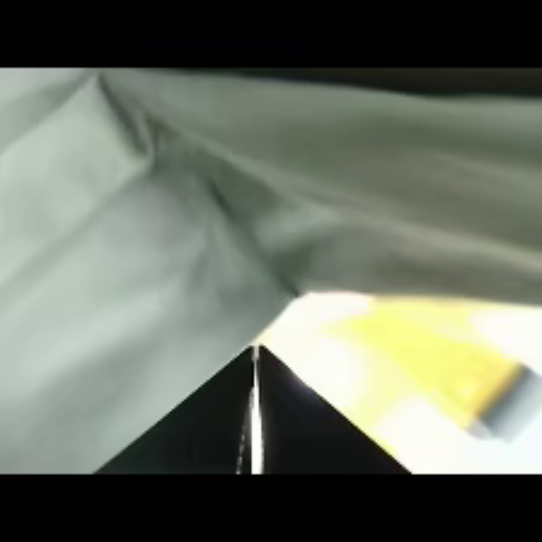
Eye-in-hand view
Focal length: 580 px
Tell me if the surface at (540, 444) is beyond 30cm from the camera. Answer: Yes.
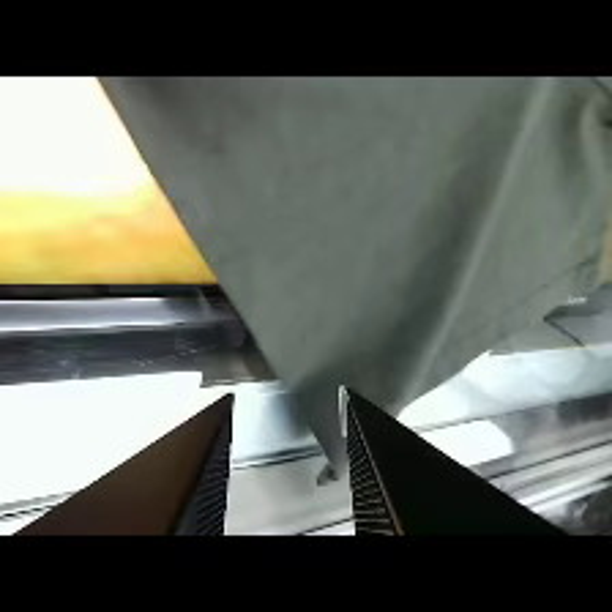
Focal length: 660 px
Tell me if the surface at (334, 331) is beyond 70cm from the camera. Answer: No.
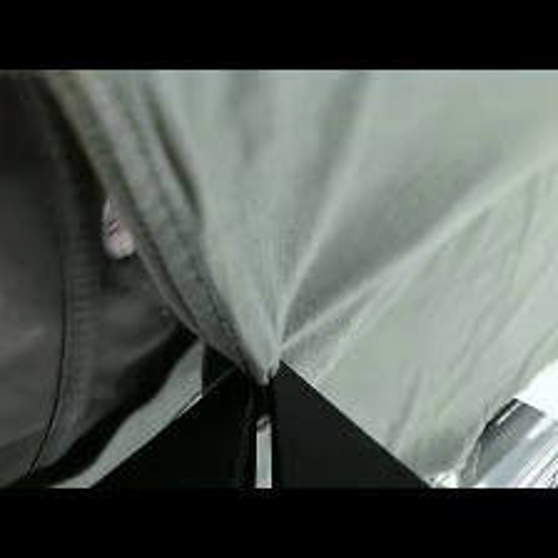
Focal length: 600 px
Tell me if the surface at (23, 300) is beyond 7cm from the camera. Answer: Yes.
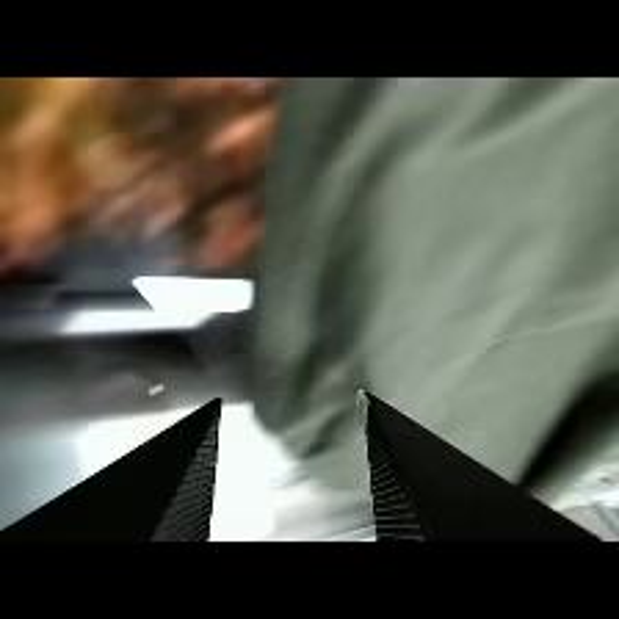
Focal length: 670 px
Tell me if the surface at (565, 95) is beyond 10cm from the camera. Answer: Yes.
